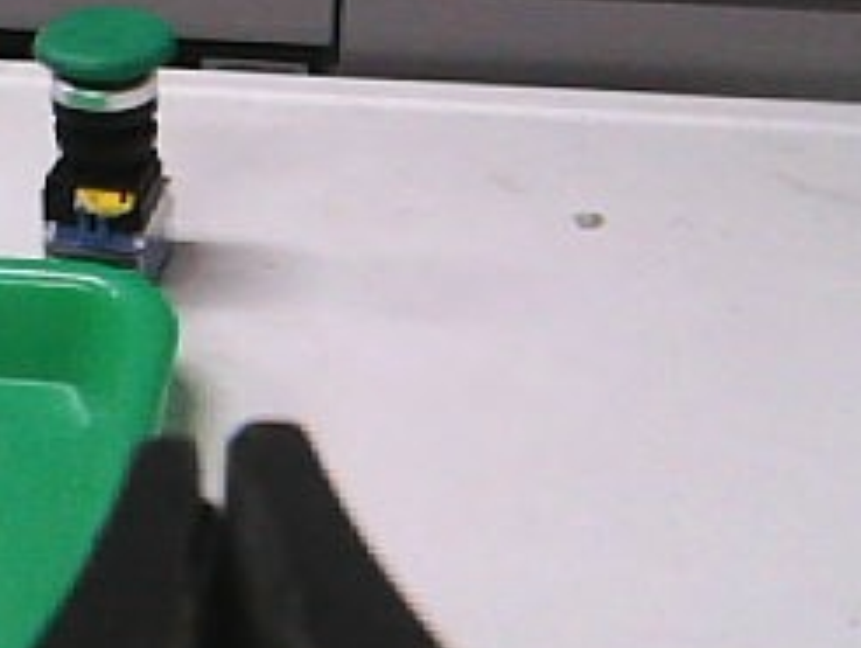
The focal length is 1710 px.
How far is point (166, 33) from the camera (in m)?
0.461
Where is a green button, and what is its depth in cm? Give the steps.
Position in the image: (113, 43)
Endpoints: (36, 47), (173, 47)
Size in pixels = 173 - 36 = 137 px
Actual size ≈ 3.6 cm
Distance from the camera = focal length * actual size / size in pixels = 1710 * 3.6 / 137 = 44.9 cm
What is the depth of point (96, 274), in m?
0.440
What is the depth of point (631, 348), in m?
0.456
